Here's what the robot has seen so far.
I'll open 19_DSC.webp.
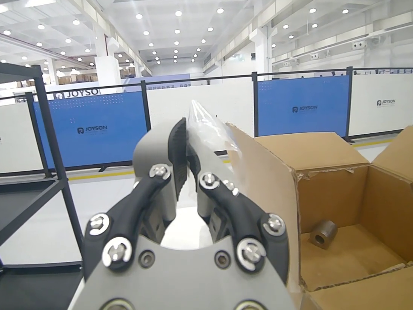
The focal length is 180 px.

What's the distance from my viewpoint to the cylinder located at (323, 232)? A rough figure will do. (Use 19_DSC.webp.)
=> 346 mm
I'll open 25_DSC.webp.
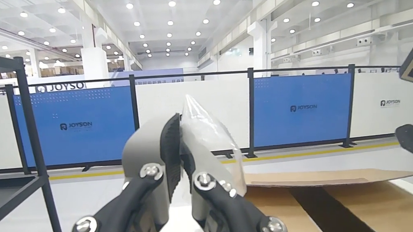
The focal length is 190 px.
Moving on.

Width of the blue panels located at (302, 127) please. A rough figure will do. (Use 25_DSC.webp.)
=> 912 mm
